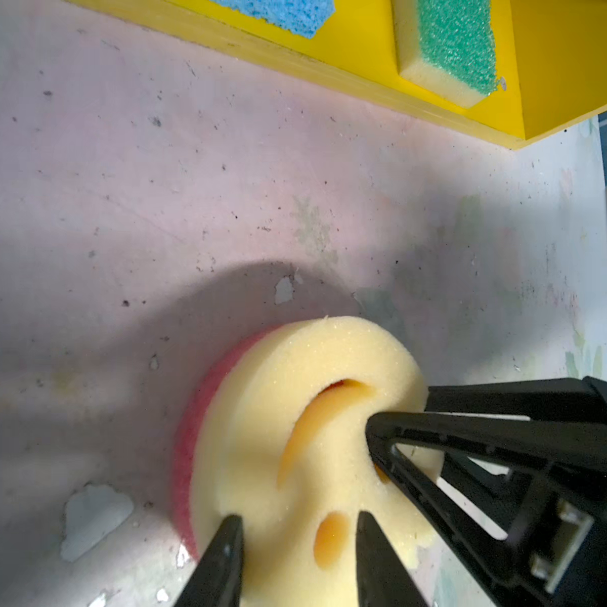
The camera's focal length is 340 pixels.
Input: Measuring how far the green scouring sponge at (443, 30) is from the round smiley sponge at (271, 447), with the tape's end hooked on the green scouring sponge at (443, 30), which way does the tape run across the photo: right or left?
a) right
b) left
Output: b
Input: Would it be incorrect to say the round smiley sponge at (271, 447) sits farther from the lens than the green scouring sponge at (443, 30)?
a) no
b) yes
Output: b
Input: Which side should I shove the green scouring sponge at (443, 30) from, left or right, so it slides out of the frame across the more distant side edge?
a) right
b) left
Output: a
